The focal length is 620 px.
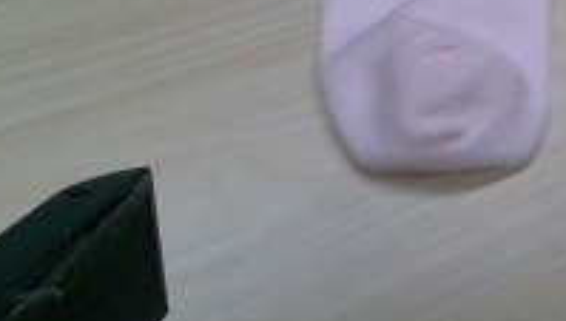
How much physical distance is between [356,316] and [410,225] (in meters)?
0.029

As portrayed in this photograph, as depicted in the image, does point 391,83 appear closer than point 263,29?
Yes

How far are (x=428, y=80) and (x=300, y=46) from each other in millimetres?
51

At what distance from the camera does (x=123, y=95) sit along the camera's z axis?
20.8 centimetres

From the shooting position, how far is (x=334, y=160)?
185mm

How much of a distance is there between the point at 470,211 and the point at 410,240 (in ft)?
0.063

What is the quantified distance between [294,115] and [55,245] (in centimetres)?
12.5

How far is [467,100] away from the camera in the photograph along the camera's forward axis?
0.562 feet

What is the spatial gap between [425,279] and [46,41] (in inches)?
5.85

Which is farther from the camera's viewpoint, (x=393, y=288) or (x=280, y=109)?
(x=280, y=109)

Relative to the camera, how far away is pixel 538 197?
0.549ft

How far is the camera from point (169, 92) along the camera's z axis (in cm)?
20.6

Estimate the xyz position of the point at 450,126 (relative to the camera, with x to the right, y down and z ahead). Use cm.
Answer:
(4.8, -1.0, 17.0)

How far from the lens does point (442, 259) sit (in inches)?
6.47

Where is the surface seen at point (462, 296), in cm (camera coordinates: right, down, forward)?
(4.8, 3.6, 15.9)

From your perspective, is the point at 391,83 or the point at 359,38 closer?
the point at 391,83

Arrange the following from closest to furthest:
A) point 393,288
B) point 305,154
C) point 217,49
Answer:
1. point 393,288
2. point 305,154
3. point 217,49

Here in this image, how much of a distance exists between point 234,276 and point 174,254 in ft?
0.061

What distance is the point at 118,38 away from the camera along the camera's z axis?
0.720 feet

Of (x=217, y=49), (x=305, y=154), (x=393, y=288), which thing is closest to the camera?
(x=393, y=288)

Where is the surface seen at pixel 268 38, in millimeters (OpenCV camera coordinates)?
(-4, -41, 210)

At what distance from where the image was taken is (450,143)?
0.560 feet

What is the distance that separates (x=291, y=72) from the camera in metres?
0.202
